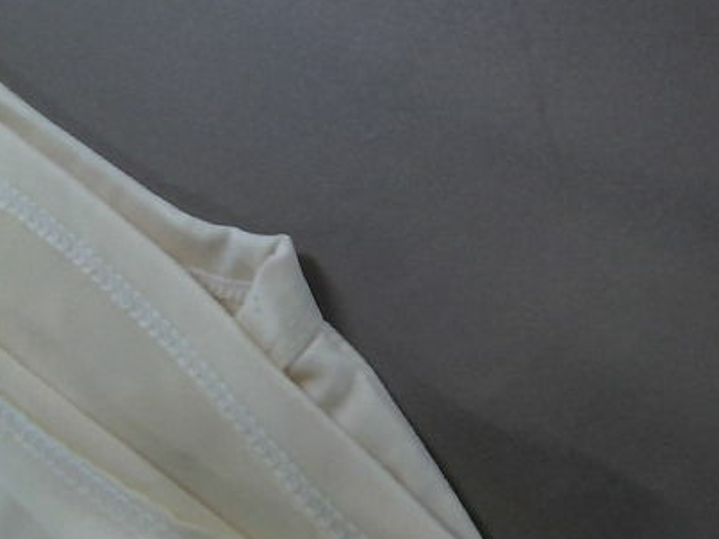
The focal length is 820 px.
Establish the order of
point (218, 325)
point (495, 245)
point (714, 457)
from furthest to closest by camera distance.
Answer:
1. point (218, 325)
2. point (495, 245)
3. point (714, 457)

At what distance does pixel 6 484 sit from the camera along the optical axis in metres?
0.223

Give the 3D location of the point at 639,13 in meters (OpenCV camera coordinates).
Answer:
(0.060, -0.055, 0.176)

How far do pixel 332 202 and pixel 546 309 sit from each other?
5.7cm

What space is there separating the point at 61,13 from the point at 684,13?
16.5 cm

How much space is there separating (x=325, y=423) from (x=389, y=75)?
0.273ft

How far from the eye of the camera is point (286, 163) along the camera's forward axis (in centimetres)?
20.5

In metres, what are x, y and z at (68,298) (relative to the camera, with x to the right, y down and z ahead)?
(-0.078, 0.008, 0.226)

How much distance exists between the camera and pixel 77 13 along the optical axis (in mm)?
237

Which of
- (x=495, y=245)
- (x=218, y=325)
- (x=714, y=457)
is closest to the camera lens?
(x=714, y=457)

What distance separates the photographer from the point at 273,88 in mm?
208

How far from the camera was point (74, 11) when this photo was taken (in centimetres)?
23.7

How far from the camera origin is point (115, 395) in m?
0.217

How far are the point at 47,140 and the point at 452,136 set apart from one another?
0.384 feet

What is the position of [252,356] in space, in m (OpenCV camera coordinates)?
(-0.026, 0.021, 0.203)

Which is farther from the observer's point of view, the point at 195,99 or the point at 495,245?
the point at 195,99

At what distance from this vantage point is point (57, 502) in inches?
8.42

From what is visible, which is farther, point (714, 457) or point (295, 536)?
point (295, 536)

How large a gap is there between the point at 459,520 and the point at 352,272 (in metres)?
0.063

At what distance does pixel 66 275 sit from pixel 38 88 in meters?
0.055

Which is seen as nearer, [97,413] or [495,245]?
[495,245]

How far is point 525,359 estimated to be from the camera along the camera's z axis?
0.181 metres

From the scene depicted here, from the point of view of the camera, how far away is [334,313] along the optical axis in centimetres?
20.0
